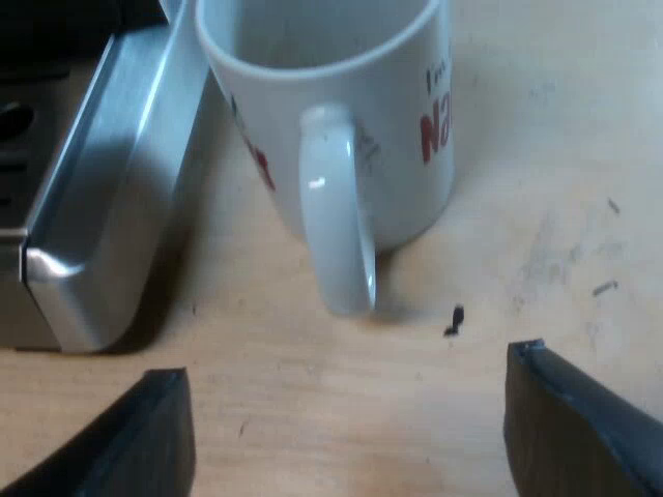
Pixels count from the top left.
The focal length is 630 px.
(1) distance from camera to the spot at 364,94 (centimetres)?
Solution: about 18.9 cm
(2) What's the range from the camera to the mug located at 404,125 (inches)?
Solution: about 8.1 in
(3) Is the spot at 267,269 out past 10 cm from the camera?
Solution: yes
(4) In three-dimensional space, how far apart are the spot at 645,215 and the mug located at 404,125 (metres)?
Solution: about 0.110 m
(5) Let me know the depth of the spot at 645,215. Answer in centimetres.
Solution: about 24.9 cm
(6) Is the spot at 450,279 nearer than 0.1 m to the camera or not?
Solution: no
